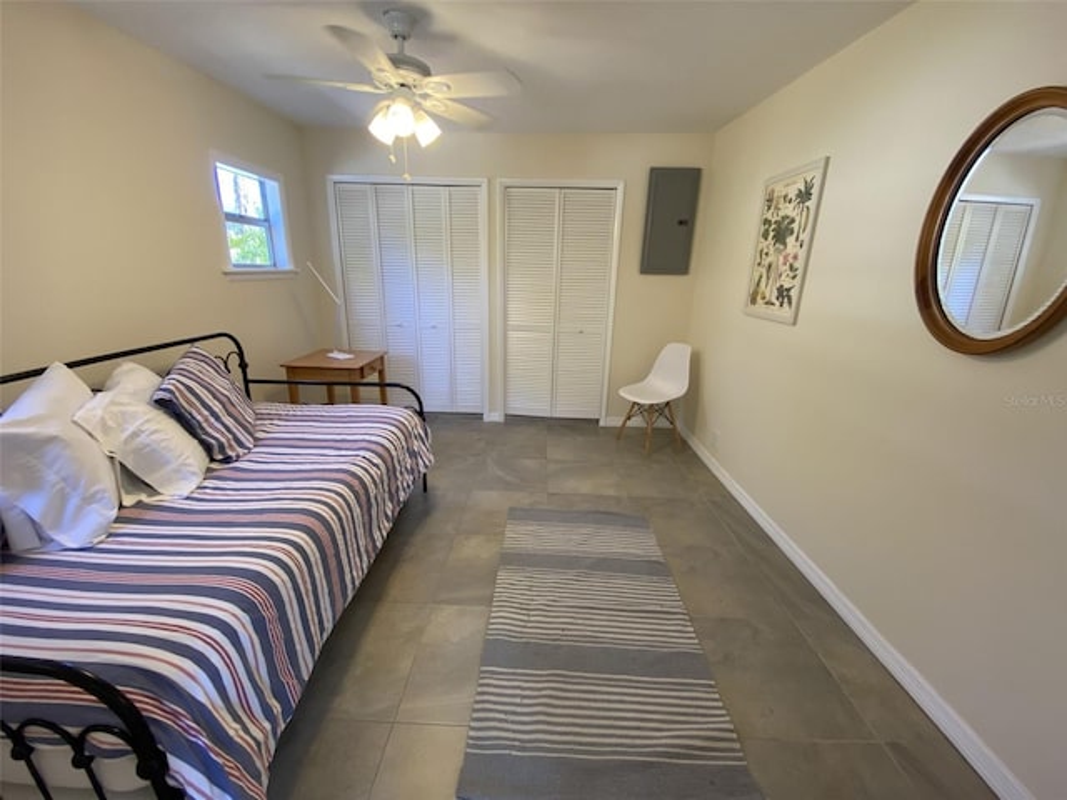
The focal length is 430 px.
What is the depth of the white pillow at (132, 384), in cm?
179.7
